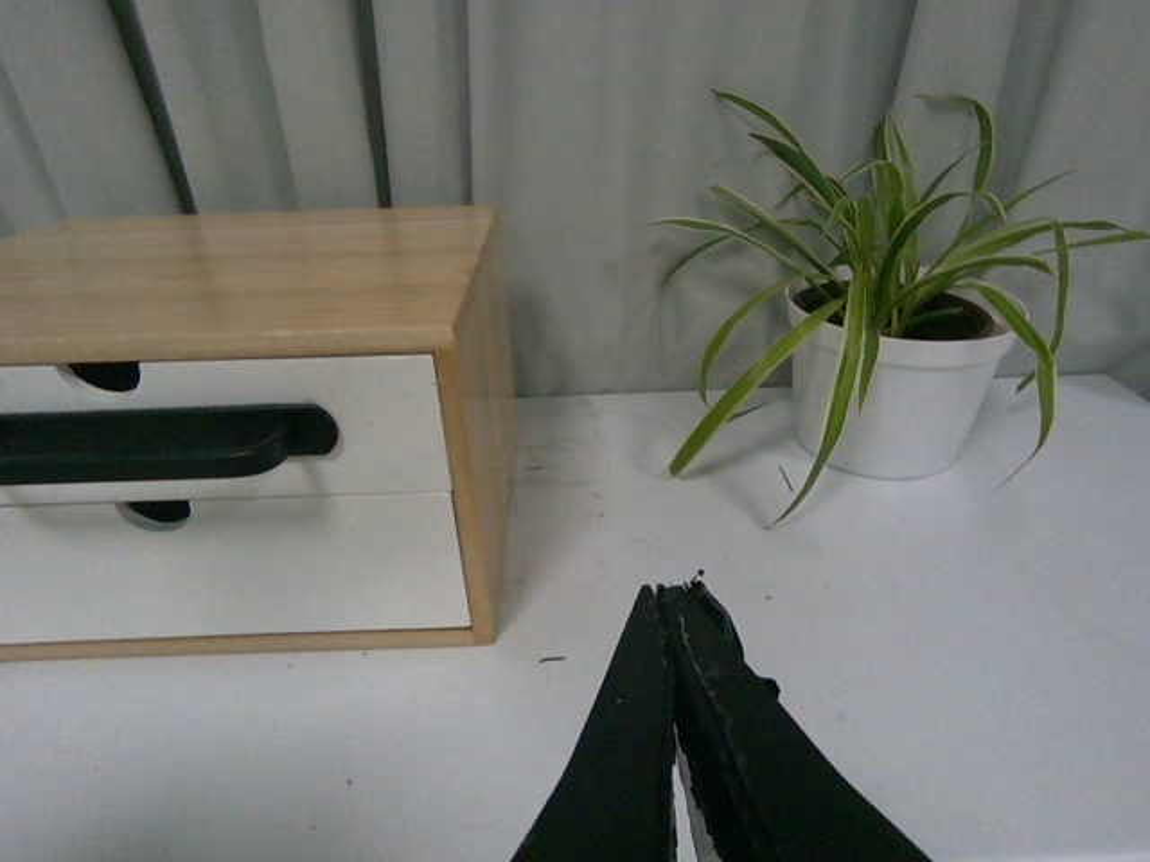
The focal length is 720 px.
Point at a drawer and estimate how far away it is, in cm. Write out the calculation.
Location: (284, 564)
Endpoints: (22, 575), (458, 559)
Apparent size = √((458 - 22)² + (575 - 559)²) = 436 px
Physical size ≈ 24.7 cm
Depth = focal length · physical size / apparent size = 720 · 24.7 / 436 = 40.8 cm
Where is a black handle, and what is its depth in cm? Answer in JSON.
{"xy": [189, 440], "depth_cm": 33.5}
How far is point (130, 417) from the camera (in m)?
0.35
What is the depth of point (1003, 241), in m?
0.56
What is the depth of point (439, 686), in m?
0.41
